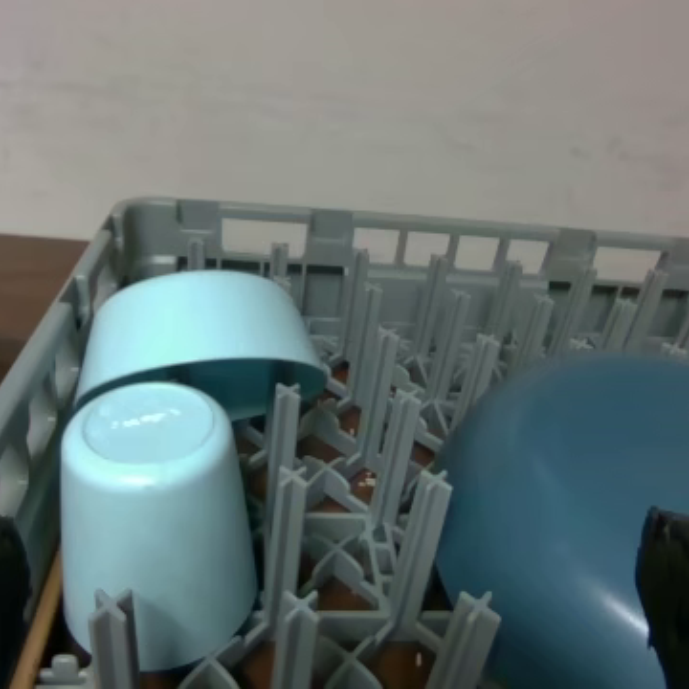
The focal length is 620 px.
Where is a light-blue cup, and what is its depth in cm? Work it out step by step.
Position in the image: (201, 328)
Edges: (92, 333), (317, 353)
Size in pixels = √((317 − 92)² + (353 − 333)²) = 226 px
Actual size ≈ 10.0 cm
Depth = focal length × actual size ÷ size in pixels = 620 × 10.0 ÷ 226 = 27.4 cm
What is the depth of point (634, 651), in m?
0.189
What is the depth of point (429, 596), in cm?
26.6
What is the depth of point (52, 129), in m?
0.553
